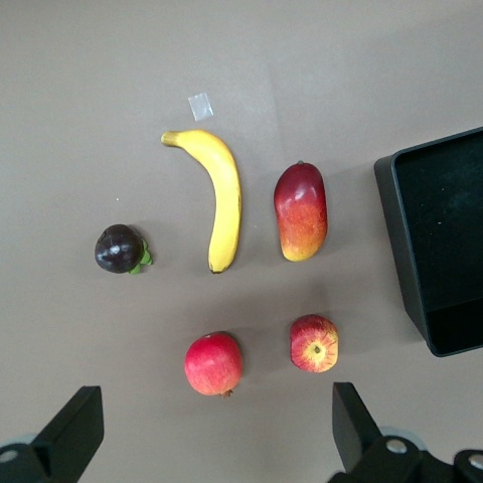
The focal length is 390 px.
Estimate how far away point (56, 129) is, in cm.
50.1
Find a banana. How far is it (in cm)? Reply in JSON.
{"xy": [199, 143], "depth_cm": 47.2}
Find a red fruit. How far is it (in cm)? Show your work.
Pixel: (213, 364)
Opposite edges: (213, 333), (213, 394)
Size in pixels = 394 - 333 = 61 px
Actual size ~ 7.7 cm
Distance = focal length * actual size / size in pixels = 390 * 7.7 / 61 = 49.2 cm
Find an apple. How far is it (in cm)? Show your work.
Pixel: (314, 332)
Opposite edges: (313, 314), (313, 371)
Size in pixels = 371 - 314 = 57 px
Actual size ~ 7.2 cm
Distance = focal length * actual size / size in pixels = 390 * 7.2 / 57 = 49.3 cm
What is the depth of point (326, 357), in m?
0.486
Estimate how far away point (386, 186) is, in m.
0.453
